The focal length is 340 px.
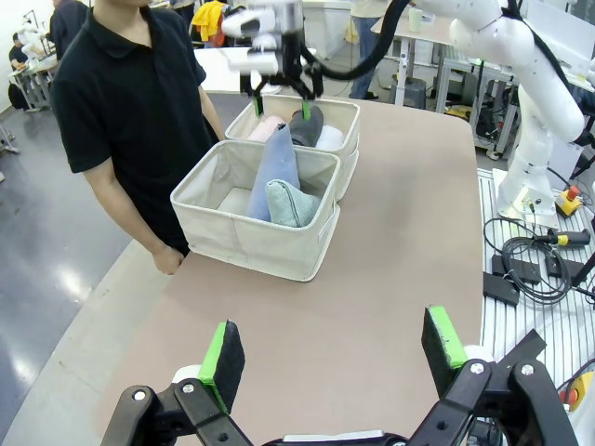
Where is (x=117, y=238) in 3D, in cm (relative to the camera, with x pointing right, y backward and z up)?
(-101.7, -181.6, -4.7)

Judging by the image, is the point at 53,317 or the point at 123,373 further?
the point at 53,317

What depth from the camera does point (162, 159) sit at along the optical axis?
0.687 metres

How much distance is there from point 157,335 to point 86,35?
56.8cm

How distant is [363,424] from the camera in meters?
0.454

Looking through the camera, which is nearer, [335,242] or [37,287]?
[335,242]

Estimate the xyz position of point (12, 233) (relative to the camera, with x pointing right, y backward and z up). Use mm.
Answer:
(-1909, -1765, -23)

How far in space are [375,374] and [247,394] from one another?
210mm

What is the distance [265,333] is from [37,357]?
1450 mm

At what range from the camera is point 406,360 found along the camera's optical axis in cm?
53.3

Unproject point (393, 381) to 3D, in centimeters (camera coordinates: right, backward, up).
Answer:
(17.3, -50.7, -25.2)

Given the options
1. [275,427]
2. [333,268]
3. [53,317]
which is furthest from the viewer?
[53,317]

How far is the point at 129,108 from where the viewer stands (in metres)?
0.571

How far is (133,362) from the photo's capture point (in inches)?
19.31

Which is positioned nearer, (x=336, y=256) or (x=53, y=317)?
(x=336, y=256)

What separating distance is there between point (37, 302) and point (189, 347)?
154.0 centimetres

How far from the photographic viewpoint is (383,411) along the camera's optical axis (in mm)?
469

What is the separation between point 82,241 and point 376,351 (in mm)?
1882

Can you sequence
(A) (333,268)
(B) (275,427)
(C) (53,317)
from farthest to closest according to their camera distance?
(C) (53,317) > (A) (333,268) > (B) (275,427)

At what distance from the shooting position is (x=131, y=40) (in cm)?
52.1

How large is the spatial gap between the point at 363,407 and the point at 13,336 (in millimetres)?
1797

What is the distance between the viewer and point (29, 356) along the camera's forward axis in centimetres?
123.4

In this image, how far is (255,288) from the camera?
619 millimetres
